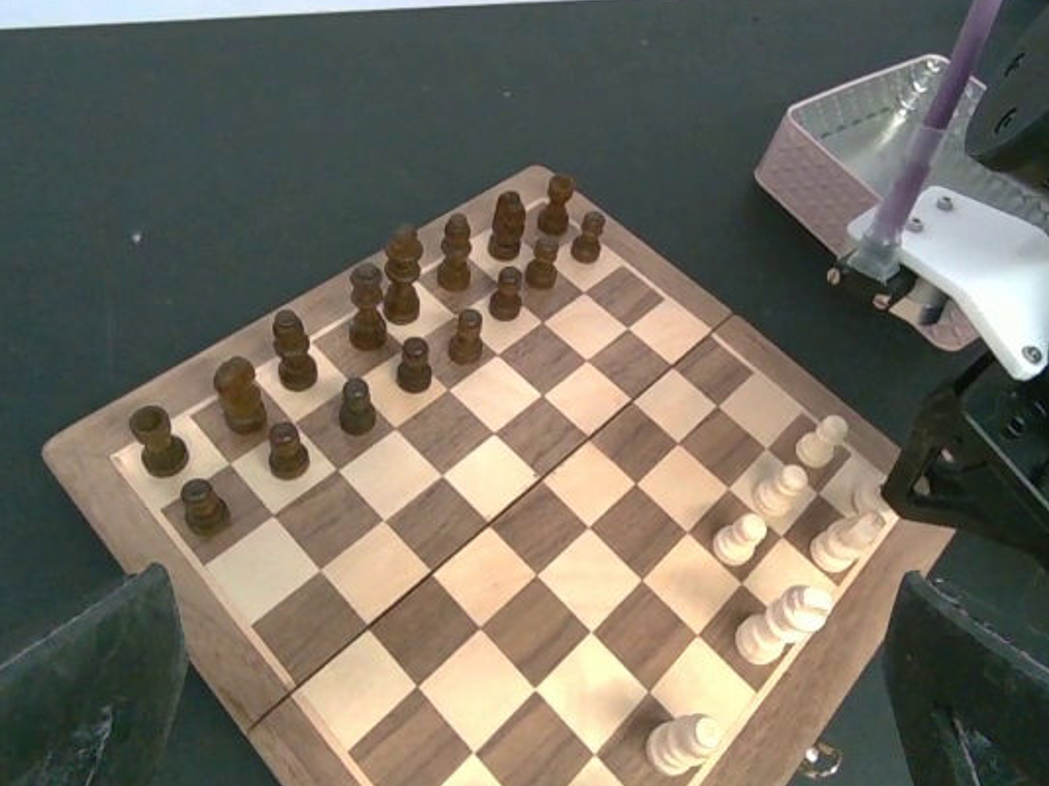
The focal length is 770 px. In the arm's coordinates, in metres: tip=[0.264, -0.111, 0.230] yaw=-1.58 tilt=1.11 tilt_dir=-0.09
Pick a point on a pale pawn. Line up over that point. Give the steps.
Pale pawn: pixel (797, 614)
Going straight down, the gripper lands: below the image
Error right in the image ~ 0.114 m
Error up in the image ~ 0.059 m
Image right, in the arm's axes = (cos(yaw), sin(yaw)) = (cos(-1.58), sin(-1.58)) = (-0.009, -1.000)
Image up, in the arm's axes = (-sin(yaw), cos(yaw)) = (1.000, -0.009)
Move = error right * image right + error up * image up = 0.114 * (-0.009, -1.000) + 0.059 * (1.000, -0.009) = (0.058, -0.115) m
New position = tip + move = (0.264, -0.111) + (0.058, -0.115) = (0.322, -0.226) m
Distance to move = sqrt(0.058**2 + (-0.115)**2) = 0.129 m
Already lined up (within 0.02 m)? 0.129 >= 0.02, so no
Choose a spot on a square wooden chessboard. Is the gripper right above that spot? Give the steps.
Square wooden chessboard: pixel (453, 624)
Going straight down, the gripper lands: below the image
Error right in the image ~ -0.001 m
Error up in the image ~ 0.063 m
Image right, in the arm's axes = (cos(yaw), sin(yaw)) = (cos(-1.58), sin(-1.58)) = (-0.009, -1.000)
Image up, in the arm's axes = (-sin(yaw), cos(yaw)) = (1.000, -0.009)
Move = error right * image right + error up * image up = -0.001 * (-0.009, -1.000) + 0.063 * (1.000, -0.009) = (0.063, 0.000) m
New position = tip + move = (0.264, -0.111) + (0.063, 0.000) = (0.327, -0.111) m
Distance to move = sqrt(0.063**2 + 0.000**2) = 0.063 m
Lined up (within 0.02 m)? 0.063 >= 0.02, so no
